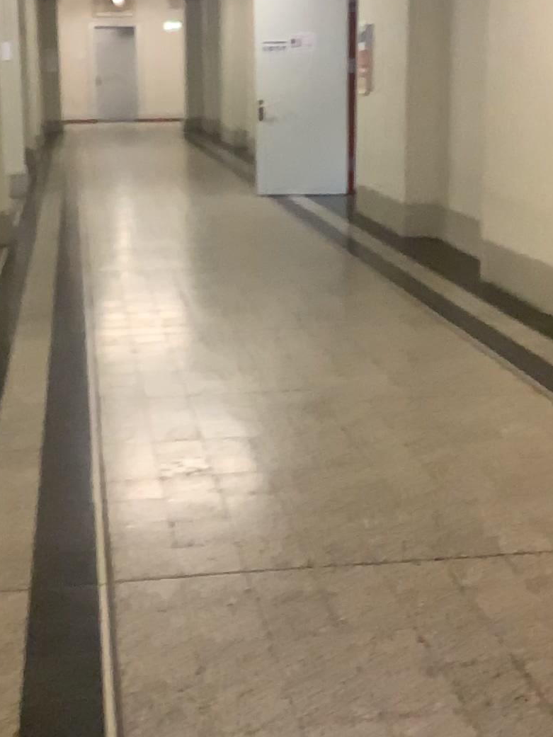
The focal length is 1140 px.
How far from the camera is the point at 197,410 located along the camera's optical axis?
15.9ft

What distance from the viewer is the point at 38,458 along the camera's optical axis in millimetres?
4353

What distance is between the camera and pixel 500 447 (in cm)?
448

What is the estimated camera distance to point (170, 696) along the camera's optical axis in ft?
9.28

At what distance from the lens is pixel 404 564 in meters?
3.52

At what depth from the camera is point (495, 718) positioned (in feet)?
9.01

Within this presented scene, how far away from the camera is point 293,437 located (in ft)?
15.0

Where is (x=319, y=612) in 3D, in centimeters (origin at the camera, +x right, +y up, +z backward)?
(12, -67, -324)

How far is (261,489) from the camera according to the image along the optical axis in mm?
4067

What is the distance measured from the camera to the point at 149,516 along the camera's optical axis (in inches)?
151
